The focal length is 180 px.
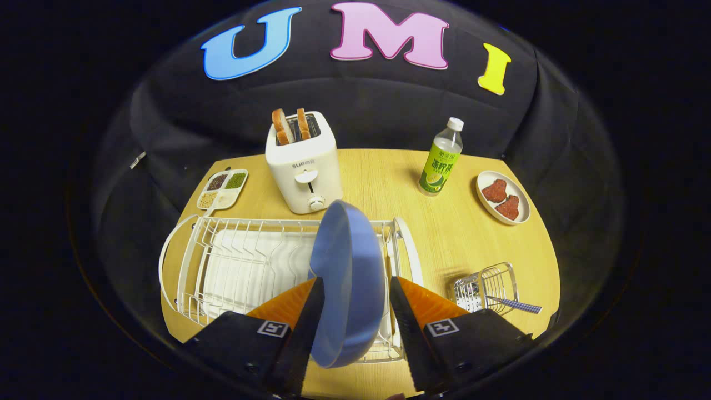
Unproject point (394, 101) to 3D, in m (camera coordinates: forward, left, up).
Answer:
(0.458, -0.102, 0.366)

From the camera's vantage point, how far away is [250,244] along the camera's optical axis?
1.021ft

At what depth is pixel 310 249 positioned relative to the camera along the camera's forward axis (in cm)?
31.2

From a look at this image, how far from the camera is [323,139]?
0.280 m

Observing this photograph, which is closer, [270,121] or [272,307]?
[272,307]

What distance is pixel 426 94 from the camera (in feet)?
1.427

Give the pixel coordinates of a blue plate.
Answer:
(347, 278)

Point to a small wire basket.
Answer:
(489, 286)

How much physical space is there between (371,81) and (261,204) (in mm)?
480

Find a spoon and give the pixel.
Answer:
[516,304]

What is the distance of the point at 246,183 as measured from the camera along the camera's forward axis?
1.422ft

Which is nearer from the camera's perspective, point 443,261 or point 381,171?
point 443,261

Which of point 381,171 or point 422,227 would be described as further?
point 381,171

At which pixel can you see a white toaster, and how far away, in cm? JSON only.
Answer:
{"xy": [303, 166], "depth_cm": 26.7}

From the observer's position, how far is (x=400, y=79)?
1.285ft

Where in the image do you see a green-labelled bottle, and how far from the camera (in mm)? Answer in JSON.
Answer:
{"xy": [440, 161], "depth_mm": 332}

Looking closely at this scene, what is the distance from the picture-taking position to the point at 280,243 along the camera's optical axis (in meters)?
0.317

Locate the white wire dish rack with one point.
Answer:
(244, 266)

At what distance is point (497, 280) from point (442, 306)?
317 mm

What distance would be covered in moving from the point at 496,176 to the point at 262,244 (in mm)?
661

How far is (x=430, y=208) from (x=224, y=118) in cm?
68.7

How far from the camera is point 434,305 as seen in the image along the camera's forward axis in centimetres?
8.9

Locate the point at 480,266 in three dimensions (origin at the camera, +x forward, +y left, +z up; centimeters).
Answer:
(29.8, -24.7, -14.2)
